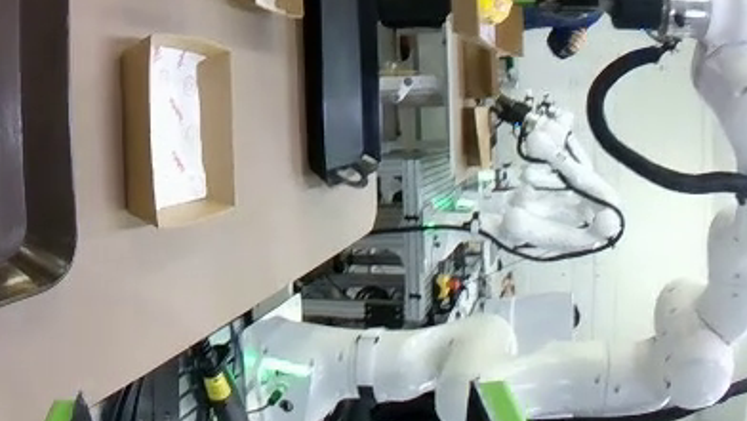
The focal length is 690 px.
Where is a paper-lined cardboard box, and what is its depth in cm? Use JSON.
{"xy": [149, 98], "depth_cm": 48.1}
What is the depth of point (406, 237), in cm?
245.5
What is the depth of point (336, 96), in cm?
94.4
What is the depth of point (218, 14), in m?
0.64
